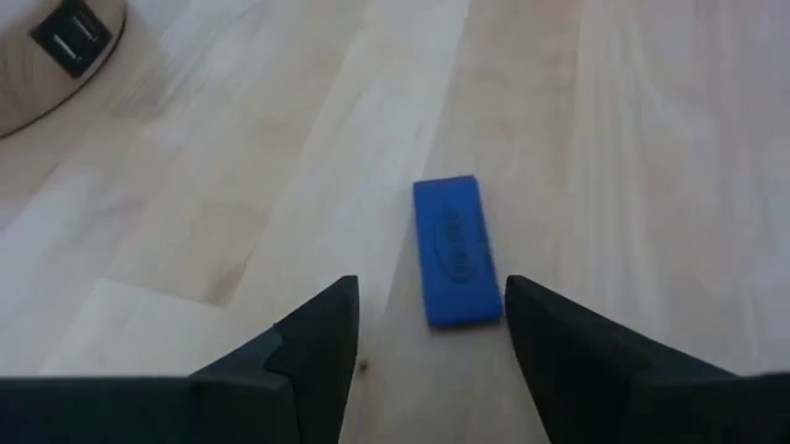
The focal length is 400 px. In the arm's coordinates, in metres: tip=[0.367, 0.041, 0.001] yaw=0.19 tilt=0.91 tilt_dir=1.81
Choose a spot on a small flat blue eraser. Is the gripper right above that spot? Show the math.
Small flat blue eraser: pixel (456, 252)
Spot straight below the gripper: (435, 295)
Offset right in the image ≈ 0.006 m
Offset up in the image ≈ 0.012 m
Image right, in the arm's axes = (cos(yaw), sin(yaw)) = (cos(0.19), sin(0.19)) = (0.982, 0.189)
Image up, in the arm's axes = (-sin(yaw), cos(yaw)) = (-0.189, 0.982)
Move = offset right × image right + offset up × image up = 0.006 × (0.982, 0.189) + 0.012 × (-0.189, 0.982) = (0.004, 0.013) m
Target = tip + move = (0.367, 0.041) + (0.004, 0.013) = (0.371, 0.054) m
Length of the move = √(0.004² + 0.013²) = 0.014 m
Lined up (within 0.02 m)? 0.014 < 0.02, so yes
